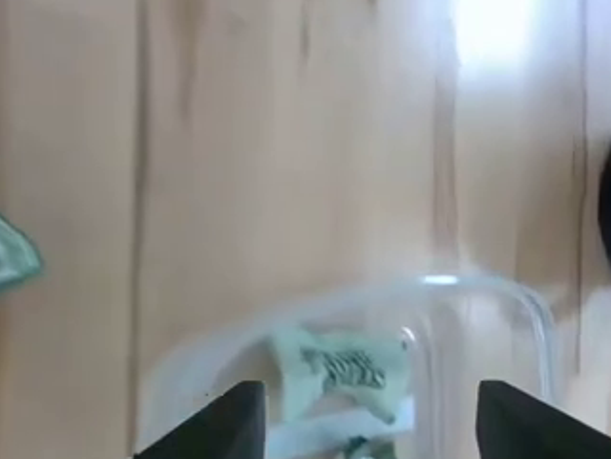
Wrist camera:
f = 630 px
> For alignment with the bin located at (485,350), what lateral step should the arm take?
5.8 cm to the right
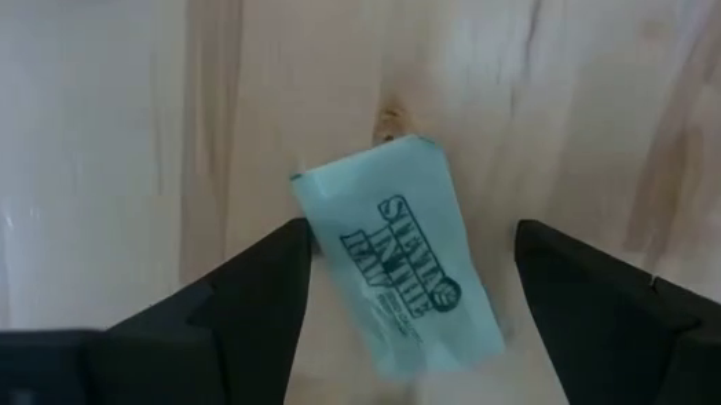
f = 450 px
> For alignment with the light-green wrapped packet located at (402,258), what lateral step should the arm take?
0.3 cm to the left
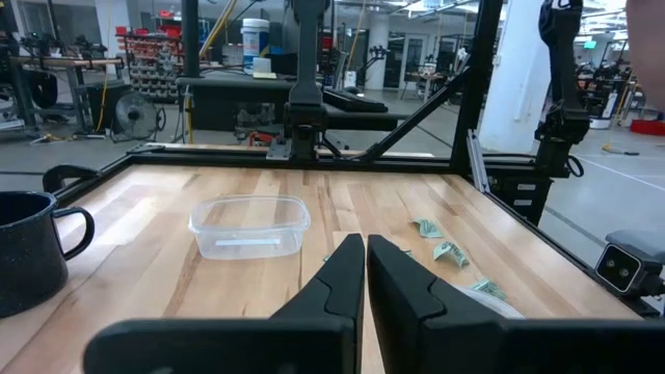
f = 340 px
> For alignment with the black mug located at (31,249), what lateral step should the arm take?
29.2 cm to the left
